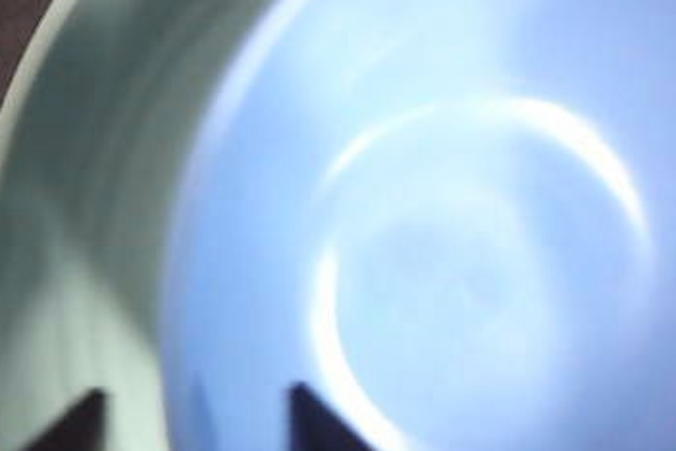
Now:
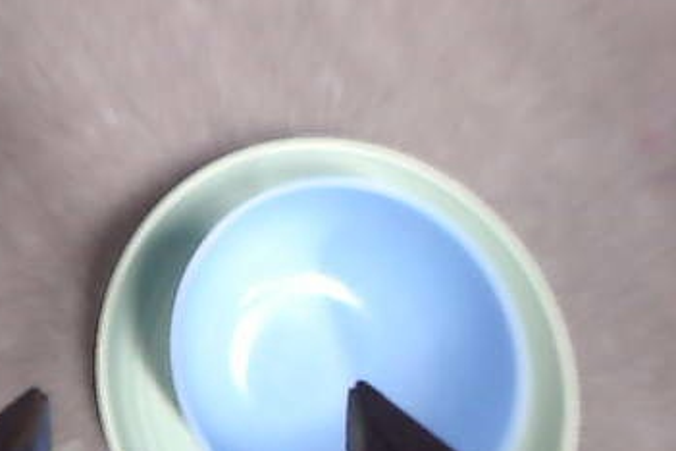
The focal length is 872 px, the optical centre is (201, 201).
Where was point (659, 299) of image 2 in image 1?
out of view
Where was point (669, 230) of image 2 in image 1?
out of view
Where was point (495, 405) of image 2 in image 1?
out of view
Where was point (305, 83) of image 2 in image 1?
out of view
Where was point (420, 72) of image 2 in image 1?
out of view
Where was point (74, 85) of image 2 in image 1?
out of view
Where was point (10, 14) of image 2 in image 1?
out of view
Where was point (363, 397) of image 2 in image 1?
on the gripper
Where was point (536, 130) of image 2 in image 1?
out of view
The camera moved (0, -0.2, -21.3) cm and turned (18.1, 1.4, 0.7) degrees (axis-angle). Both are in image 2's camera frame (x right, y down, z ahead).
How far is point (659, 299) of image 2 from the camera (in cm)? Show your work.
In image 1: out of view, so can't triangulate
Depth by eye ≈ 42.3 cm
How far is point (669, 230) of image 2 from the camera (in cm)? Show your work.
In image 1: out of view, so can't triangulate
Depth by eye ≈ 43.8 cm
